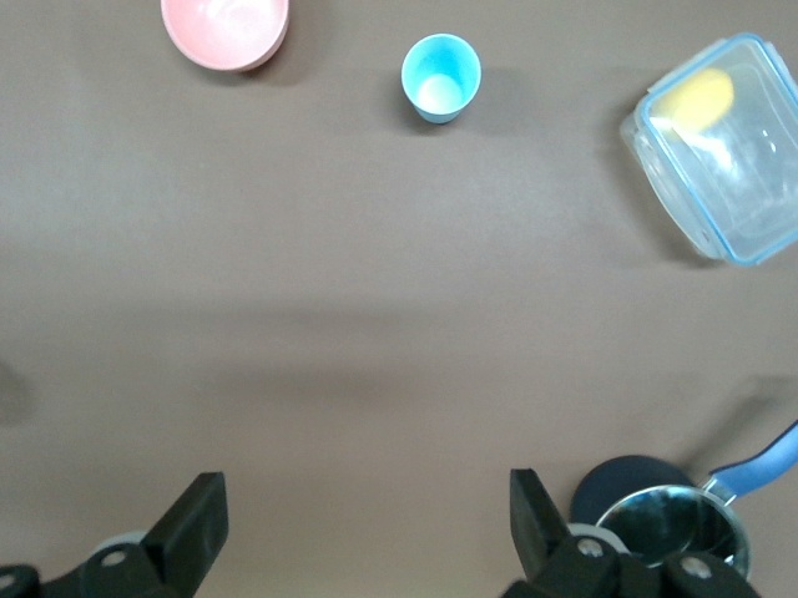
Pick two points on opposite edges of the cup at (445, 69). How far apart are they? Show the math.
True size ≈ 8.4 cm
Opposite edges: (413, 102), (469, 46)
Size in the image = √((469 − 413)² + (102 − 46)²) = 79 px
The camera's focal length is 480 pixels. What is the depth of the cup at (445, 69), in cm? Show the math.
Depth = focal length × true size / size in the image = 480 × 8.4 / 79 = 51.0 cm
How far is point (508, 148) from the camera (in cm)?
54.8
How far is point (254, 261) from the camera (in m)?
0.58
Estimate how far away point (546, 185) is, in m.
0.55
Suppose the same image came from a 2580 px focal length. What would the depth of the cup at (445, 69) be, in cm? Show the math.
Depth = focal length × true size / size in the image = 2580 × 8.4 / 79 = 274.3 cm
